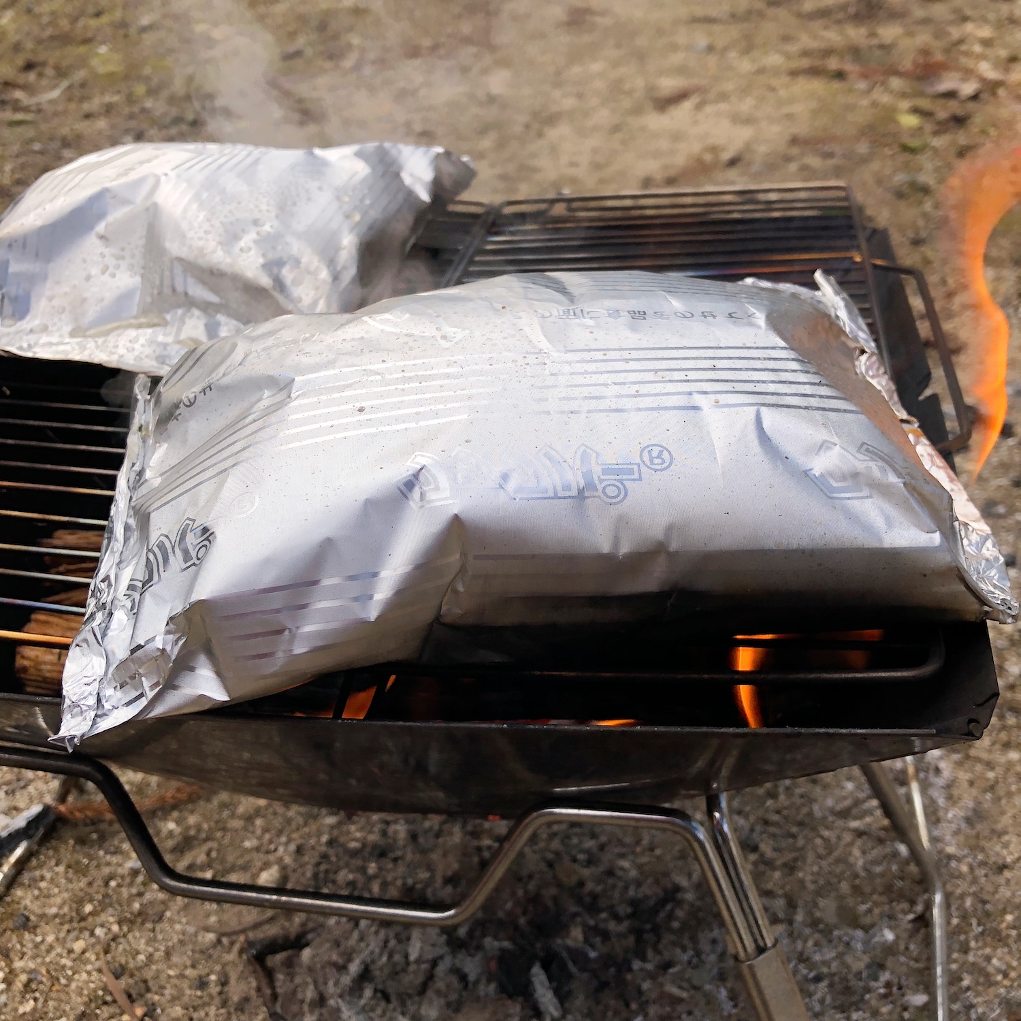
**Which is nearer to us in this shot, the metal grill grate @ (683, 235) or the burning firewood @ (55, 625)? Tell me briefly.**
Closer: the burning firewood

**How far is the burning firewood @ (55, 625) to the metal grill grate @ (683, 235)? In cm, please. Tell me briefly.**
Just about 37.5 cm.

